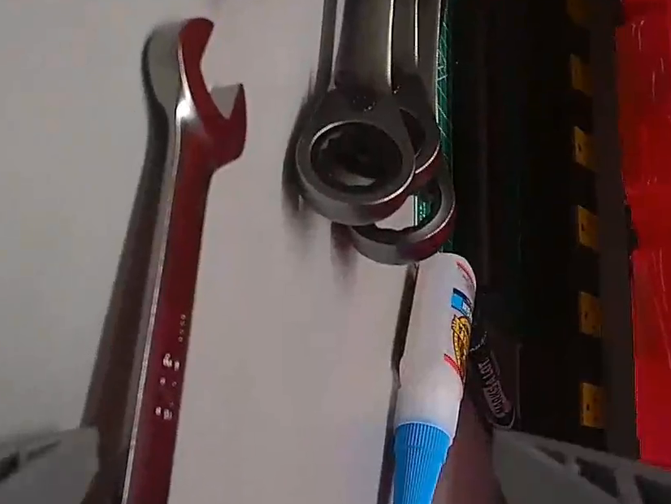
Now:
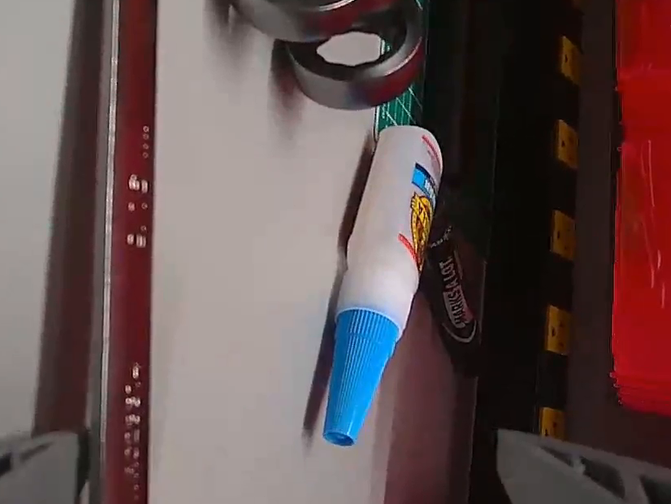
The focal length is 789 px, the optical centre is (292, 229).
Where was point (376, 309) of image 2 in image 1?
[428, 421]
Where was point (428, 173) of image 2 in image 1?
[464, 295]
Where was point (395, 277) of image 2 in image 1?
[443, 392]
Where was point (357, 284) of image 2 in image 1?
[410, 401]
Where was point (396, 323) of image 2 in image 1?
[446, 432]
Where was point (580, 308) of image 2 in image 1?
[611, 388]
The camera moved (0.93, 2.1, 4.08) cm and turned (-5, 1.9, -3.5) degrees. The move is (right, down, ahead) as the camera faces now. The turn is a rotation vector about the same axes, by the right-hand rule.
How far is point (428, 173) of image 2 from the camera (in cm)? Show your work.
Same point in image 1: (464, 295)
Lens distortion: small
With the camera's turn undone = (464, 295) rotated by (5, -1.9, 3.5) degrees = (434, 235)
Disparity in y = 235 - 173 = 62 px
Pixels from centre = 235 - 229 = 6 px
Depth = (focal length * move down - pixels from centre * move ahead) / disparity = (789 * 2.1 - 6 * 4.08) / 62 = (1656.9 - 24.48) / 62 = 1632.42 / 62 = 26.3 cm
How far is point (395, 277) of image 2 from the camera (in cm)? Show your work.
Same point in image 1: (443, 392)
Lens distortion: small
With the camera's turn undone = (443, 392) rotated by (5, -1.9, 3.5) degrees = (406, 329)
Disparity in y = 329 - 277 = 52 px
Pixels from centre = 329 - 229 = 100 px
Depth = (focal length * move down - pixels from centre * move ahead) / disparity = (789 * 2.1 - 100 * 4.08) / 52 = (1656.9 - 408) / 52 = 1248.9 / 52 = 24.0 cm
